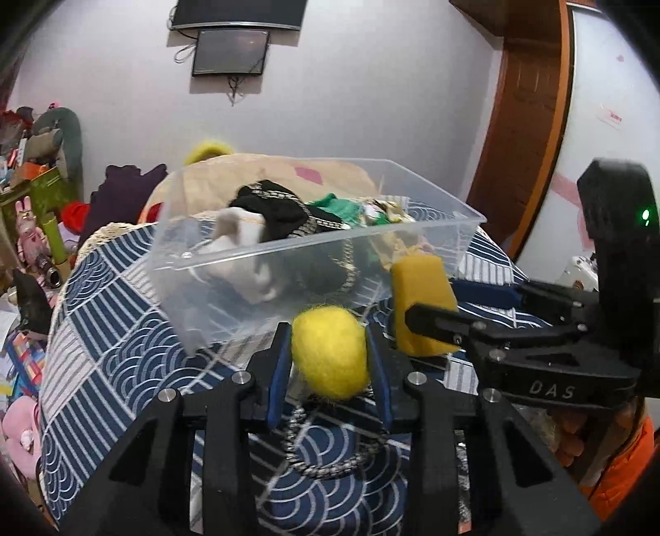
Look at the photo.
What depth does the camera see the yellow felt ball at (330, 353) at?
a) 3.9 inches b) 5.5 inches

a

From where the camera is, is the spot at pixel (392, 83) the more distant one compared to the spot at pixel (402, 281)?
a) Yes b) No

a

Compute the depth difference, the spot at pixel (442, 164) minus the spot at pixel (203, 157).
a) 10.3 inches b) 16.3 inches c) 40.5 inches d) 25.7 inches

d

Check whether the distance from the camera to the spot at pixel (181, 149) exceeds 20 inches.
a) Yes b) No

a

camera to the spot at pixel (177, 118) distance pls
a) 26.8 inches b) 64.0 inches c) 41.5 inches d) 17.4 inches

c

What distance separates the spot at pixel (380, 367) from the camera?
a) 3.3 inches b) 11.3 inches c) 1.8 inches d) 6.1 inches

a

